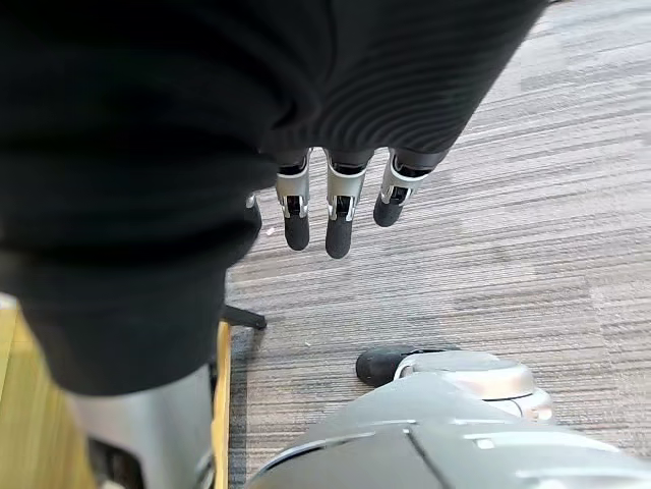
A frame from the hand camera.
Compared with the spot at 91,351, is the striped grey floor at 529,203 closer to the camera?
nope
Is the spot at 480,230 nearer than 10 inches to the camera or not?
nope
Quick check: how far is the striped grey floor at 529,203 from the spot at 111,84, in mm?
About 622 millimetres apart.
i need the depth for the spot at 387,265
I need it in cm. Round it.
Around 56 centimetres.
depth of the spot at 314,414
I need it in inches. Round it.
21 inches from the camera.
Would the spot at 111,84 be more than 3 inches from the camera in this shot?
nope
